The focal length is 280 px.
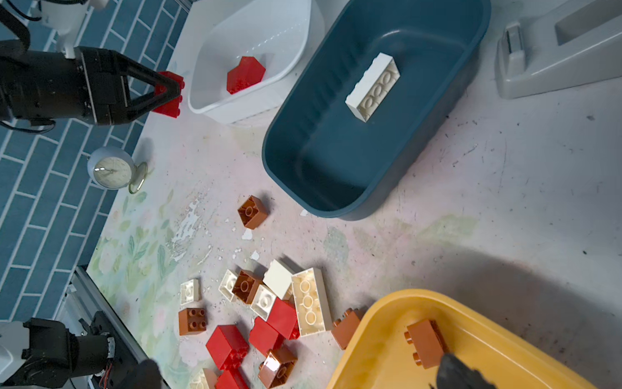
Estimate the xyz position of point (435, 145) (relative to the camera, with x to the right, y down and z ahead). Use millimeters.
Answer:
(130, -47, 309)

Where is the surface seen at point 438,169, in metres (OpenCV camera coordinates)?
(0.129, -0.023, 0.300)

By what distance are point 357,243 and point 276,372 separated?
157 mm

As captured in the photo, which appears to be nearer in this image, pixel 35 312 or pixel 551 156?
pixel 551 156

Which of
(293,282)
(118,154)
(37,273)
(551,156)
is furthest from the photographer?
(37,273)

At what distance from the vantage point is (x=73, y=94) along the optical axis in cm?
24.7

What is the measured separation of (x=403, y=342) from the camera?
263 mm

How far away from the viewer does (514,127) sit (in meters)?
0.278

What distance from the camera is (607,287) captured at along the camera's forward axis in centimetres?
21.5

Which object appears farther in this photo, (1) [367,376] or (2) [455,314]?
(1) [367,376]

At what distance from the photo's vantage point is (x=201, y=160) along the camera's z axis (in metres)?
0.525

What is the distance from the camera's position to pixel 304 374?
0.303 metres

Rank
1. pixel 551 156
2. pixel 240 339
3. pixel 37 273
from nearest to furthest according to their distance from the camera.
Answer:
pixel 551 156 < pixel 240 339 < pixel 37 273

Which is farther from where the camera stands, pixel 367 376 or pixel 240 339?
pixel 240 339

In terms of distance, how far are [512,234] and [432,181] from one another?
0.080 m

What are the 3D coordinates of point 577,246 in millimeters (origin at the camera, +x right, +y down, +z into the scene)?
(205, 38, 230)

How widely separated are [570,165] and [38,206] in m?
0.918

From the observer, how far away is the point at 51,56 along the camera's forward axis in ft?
0.786

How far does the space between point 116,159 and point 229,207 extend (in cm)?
32.9

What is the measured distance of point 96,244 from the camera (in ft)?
2.165

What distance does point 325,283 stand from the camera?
32.3 cm

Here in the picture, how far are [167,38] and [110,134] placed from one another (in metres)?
0.289

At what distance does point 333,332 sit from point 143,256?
0.445m
